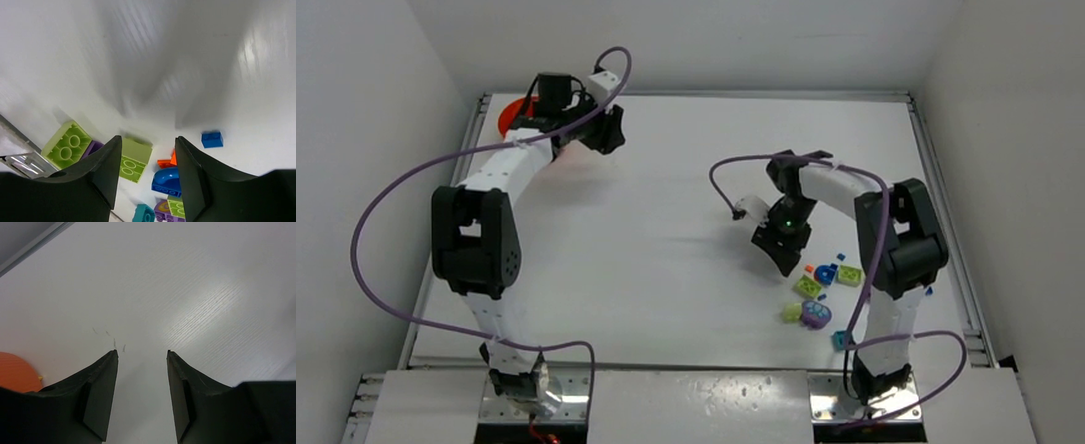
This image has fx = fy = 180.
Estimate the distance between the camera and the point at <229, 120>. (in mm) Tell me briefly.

Around 137 millimetres.

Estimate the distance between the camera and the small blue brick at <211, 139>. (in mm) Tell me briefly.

Around 148 millimetres.

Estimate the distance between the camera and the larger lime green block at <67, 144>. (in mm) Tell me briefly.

Around 186 millimetres.

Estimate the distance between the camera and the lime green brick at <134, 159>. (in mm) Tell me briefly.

Around 171 millimetres.

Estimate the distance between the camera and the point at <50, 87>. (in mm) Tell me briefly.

Around 165 millimetres.

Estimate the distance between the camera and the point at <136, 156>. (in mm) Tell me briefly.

Around 173 millimetres.

